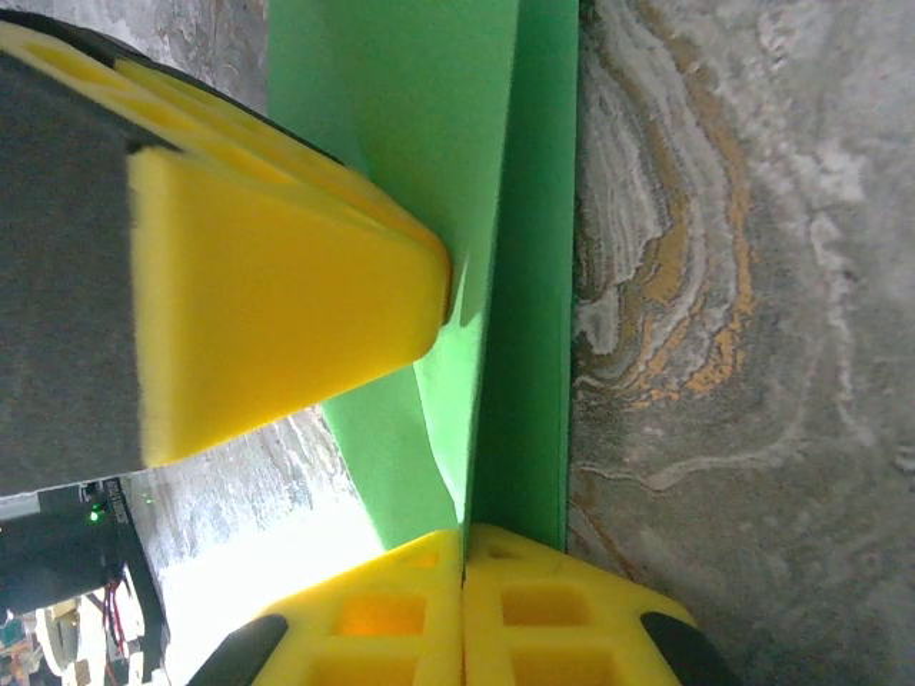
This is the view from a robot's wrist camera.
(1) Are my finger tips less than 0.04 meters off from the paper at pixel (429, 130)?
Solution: No
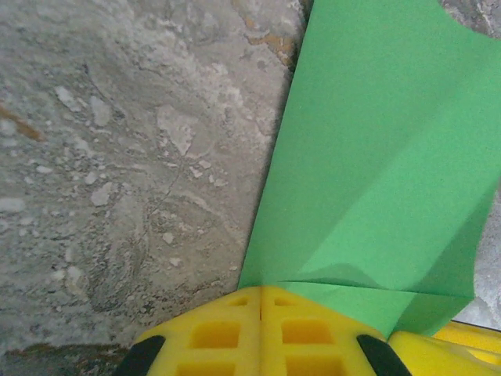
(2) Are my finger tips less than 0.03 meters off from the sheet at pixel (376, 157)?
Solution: No
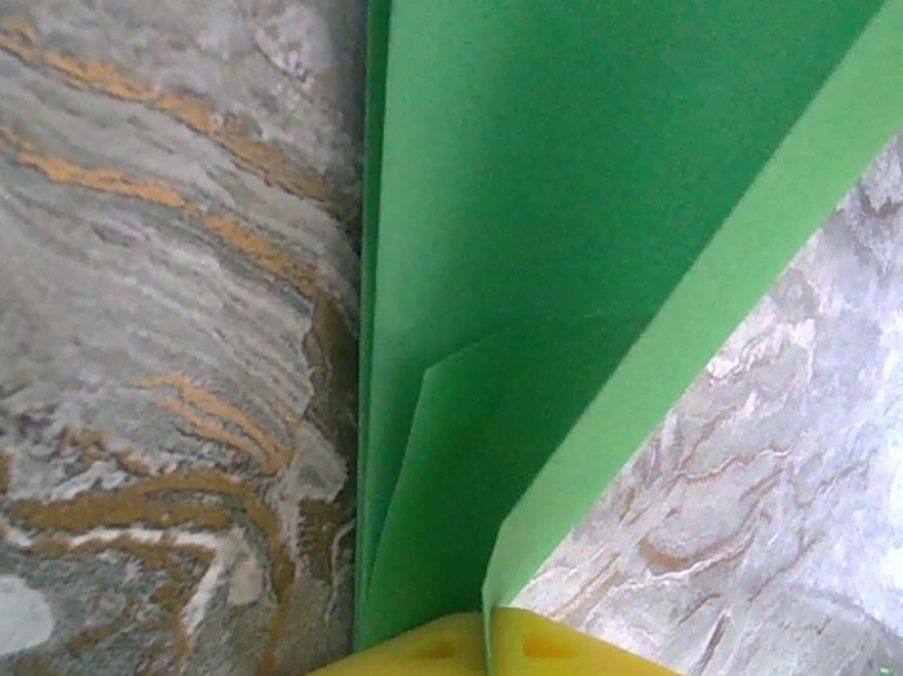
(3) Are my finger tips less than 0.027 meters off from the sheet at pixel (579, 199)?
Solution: No
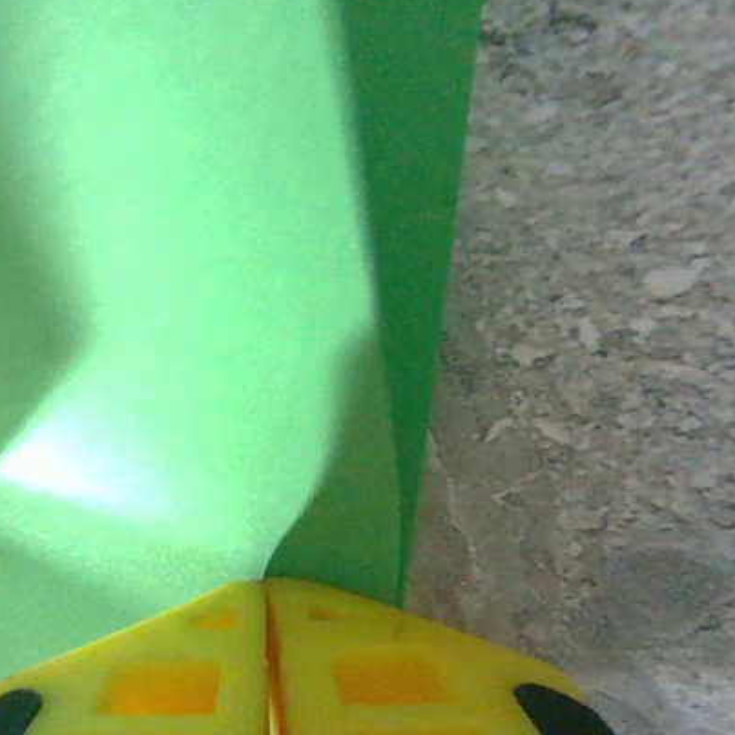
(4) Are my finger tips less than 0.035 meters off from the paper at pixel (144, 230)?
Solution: No
